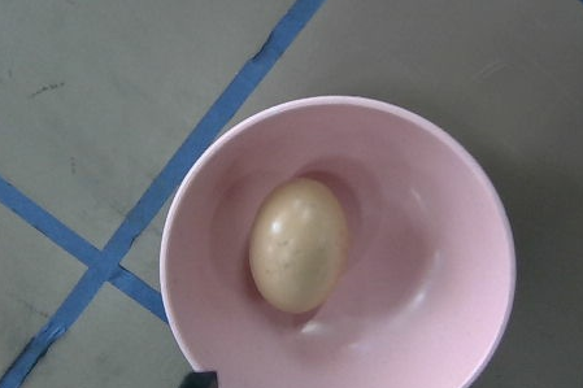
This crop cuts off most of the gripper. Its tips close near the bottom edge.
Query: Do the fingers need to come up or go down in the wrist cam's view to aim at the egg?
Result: Up.
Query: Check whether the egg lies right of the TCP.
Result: Nope.
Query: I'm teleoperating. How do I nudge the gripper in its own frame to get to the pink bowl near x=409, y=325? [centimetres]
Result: 1.3 cm right, 2.4 cm down, 10.5 cm forward.
